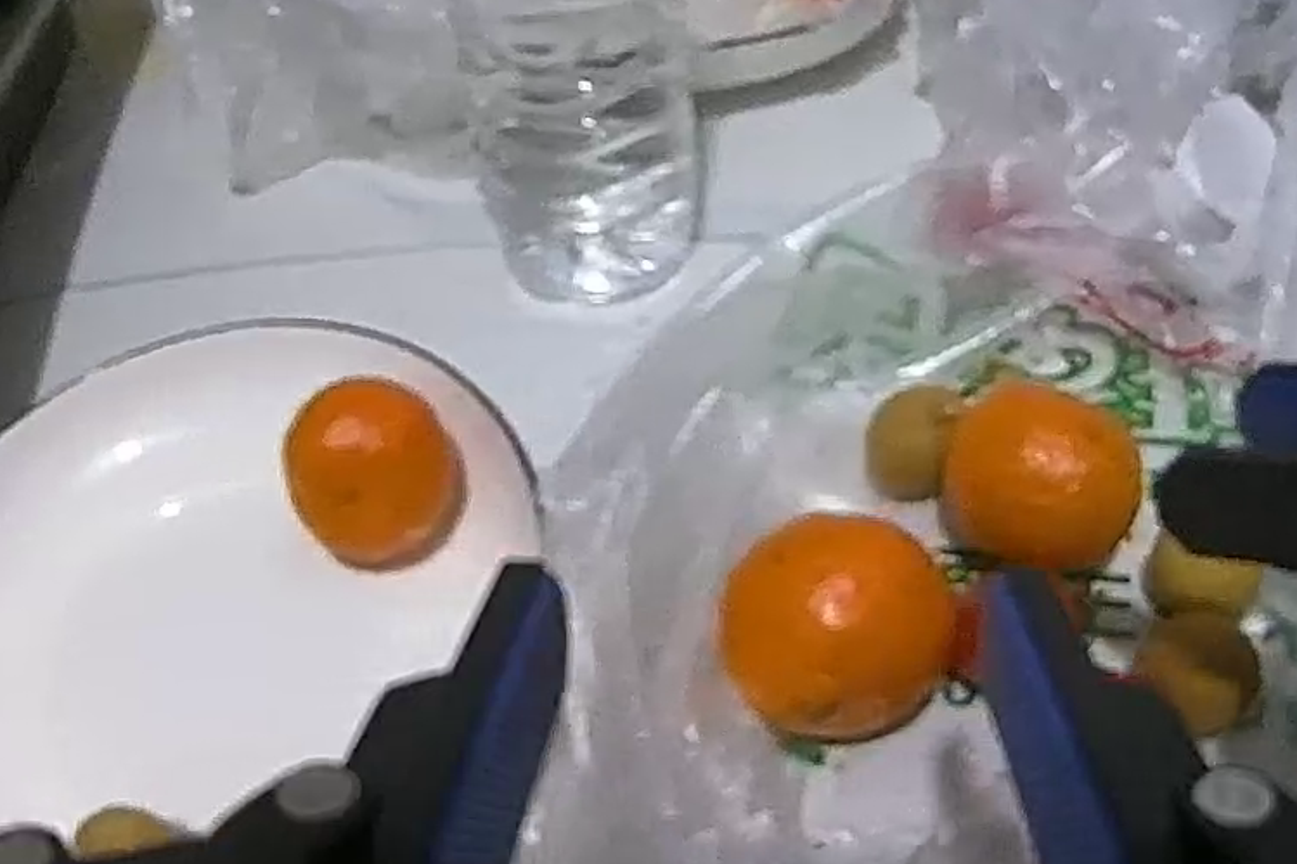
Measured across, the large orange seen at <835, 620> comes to 4.3 centimetres.
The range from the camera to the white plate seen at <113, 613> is 21.9 centimetres.
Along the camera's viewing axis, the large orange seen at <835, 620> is 18.2 centimetres out.
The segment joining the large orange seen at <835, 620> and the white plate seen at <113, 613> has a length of 17.7 centimetres.
